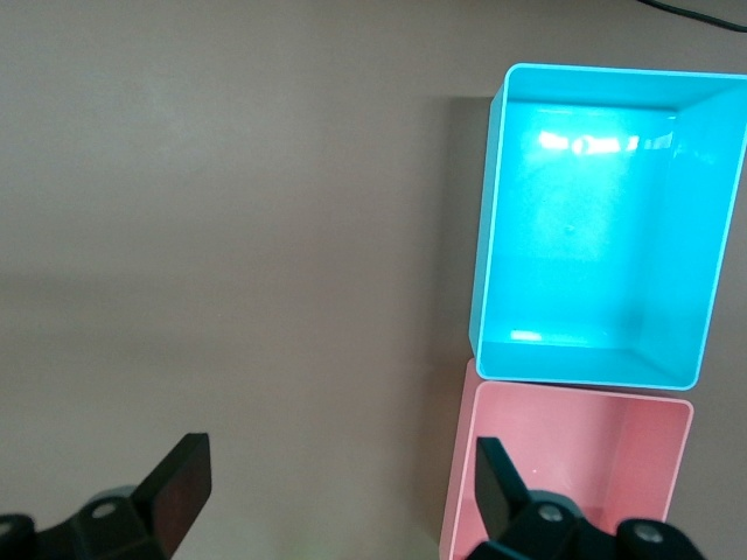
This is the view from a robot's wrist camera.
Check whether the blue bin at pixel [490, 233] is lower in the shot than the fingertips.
no
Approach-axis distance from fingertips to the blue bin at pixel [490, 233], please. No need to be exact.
31 cm
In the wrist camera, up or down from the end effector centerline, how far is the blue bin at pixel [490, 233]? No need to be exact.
7 cm up
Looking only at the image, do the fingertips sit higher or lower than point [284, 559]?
higher
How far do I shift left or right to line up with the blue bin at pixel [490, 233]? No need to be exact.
13 cm to the right
